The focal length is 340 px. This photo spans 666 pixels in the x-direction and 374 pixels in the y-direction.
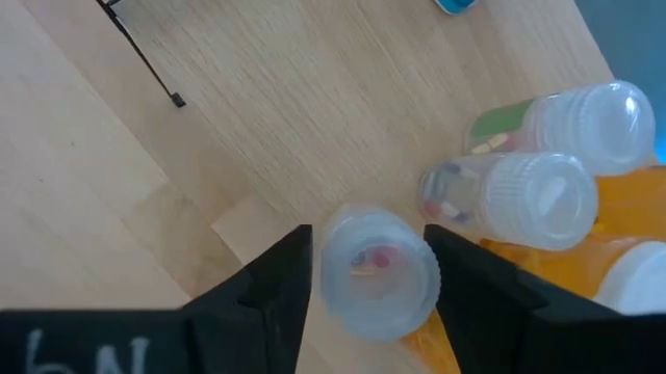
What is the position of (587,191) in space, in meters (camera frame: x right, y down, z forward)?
(0.080, 0.002, 0.105)

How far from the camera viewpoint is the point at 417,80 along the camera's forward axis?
159mm

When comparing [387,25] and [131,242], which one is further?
[131,242]

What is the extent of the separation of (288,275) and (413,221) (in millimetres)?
95

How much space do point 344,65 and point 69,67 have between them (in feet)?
0.737

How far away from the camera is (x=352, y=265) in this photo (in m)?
0.090

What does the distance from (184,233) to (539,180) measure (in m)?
0.249

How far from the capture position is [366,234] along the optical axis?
0.089 m

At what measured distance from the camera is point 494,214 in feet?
0.364

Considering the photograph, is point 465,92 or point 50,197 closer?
point 465,92

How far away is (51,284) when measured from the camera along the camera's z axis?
0.802ft

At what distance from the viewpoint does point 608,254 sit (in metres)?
0.110

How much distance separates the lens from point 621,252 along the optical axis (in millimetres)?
107

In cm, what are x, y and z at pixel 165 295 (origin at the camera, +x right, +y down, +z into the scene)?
(-13.2, 8.7, 26.5)

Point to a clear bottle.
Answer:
[377,272]

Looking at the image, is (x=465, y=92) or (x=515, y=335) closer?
(x=515, y=335)

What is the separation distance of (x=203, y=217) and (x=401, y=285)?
22.0 centimetres

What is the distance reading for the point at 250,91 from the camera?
0.139 metres
